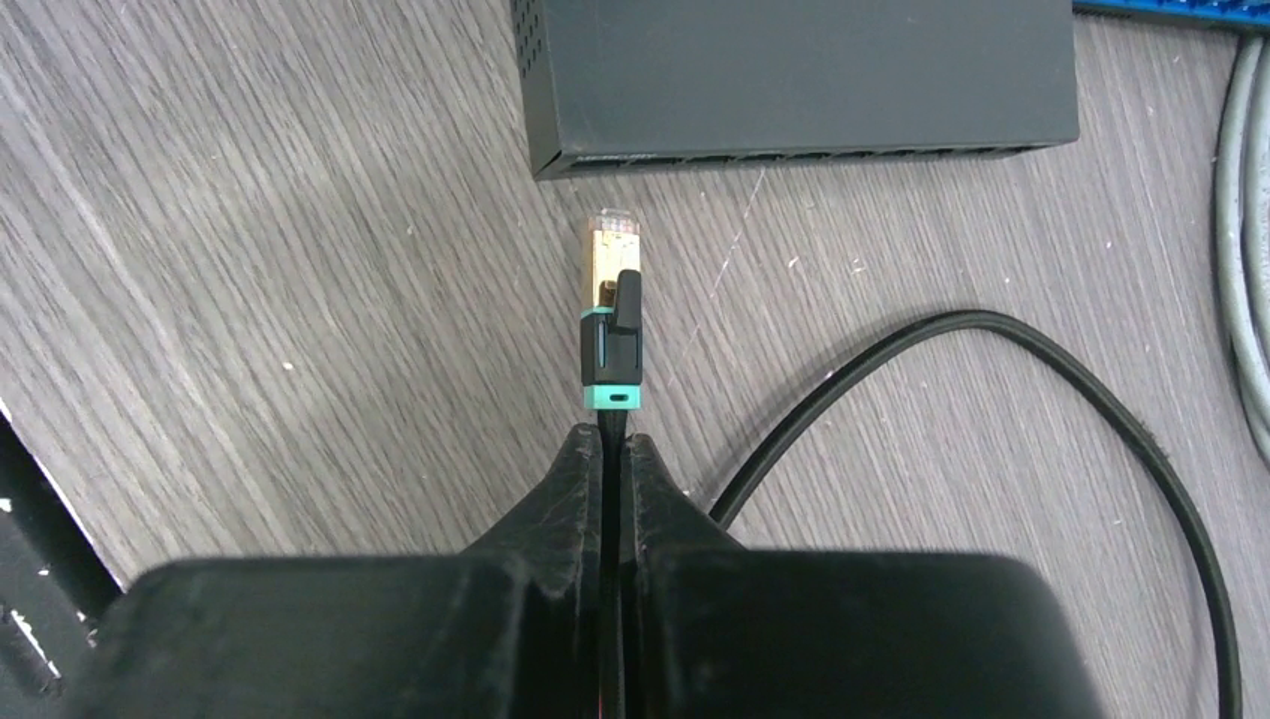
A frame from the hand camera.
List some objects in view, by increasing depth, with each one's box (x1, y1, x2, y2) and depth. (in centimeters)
1. blue plastic object: [584, 385, 641, 410], 13.2 cm
2. black metal box: [511, 0, 1078, 178], 13.5 cm
3. gray cable: [1215, 39, 1270, 463], 24.6 cm

